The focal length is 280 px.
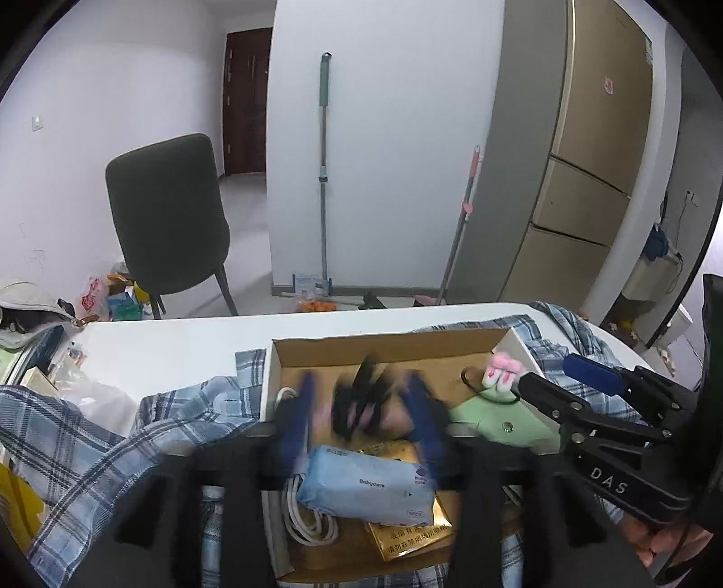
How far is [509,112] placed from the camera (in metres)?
0.78

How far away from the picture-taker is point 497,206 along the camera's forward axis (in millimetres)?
986

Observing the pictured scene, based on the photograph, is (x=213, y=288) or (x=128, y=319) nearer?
(x=128, y=319)

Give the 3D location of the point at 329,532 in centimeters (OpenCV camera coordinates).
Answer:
(-2.1, 14.9, 13.7)

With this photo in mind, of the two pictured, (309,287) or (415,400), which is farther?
(309,287)

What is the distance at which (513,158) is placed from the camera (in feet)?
2.71

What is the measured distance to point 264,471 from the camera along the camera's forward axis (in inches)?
2.40

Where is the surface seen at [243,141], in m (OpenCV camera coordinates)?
(-1.553, -2.168, 2.974)

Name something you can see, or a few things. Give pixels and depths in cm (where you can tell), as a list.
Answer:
- gold packet (407, 534): 13.3 cm
- white cable (307, 520)
- blue wipes pack (366, 483): 13.8 cm

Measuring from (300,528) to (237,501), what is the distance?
122 millimetres

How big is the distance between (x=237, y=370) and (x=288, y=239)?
112.9 centimetres

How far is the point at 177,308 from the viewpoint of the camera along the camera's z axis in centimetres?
134.3

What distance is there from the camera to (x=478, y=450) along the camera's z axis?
0.06 m

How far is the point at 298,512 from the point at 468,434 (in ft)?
0.42

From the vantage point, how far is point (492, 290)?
1.06 m

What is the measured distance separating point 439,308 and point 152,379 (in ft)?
1.16

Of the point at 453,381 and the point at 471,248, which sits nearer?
the point at 453,381

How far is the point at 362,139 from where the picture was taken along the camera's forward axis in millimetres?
1000
